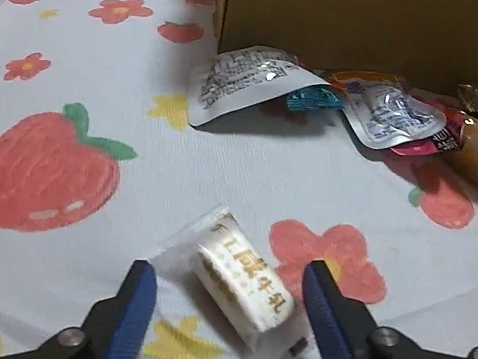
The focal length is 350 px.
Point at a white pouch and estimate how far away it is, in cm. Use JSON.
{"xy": [239, 82], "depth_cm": 18.3}
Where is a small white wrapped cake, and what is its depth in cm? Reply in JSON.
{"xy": [242, 290], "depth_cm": 11.3}
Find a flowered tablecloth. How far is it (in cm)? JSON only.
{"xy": [26, 234], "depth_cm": 12.6}
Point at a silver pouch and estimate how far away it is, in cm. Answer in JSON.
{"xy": [395, 112], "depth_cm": 19.5}
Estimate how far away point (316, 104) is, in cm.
18.8
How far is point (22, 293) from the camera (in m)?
0.111
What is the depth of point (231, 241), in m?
0.124
